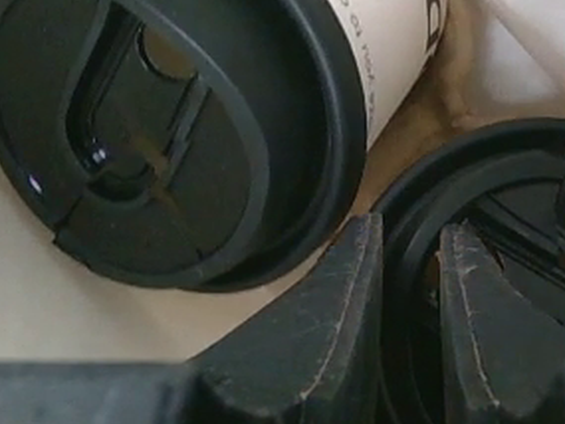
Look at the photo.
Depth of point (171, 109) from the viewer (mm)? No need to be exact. Approximately 150 millimetres
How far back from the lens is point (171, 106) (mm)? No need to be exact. Approximately 149 millimetres
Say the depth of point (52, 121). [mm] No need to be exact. Approximately 166 millimetres
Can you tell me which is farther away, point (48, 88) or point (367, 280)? Point (48, 88)
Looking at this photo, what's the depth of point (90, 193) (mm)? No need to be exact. Approximately 167 millimetres
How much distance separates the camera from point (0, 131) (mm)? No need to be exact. Approximately 174 millimetres
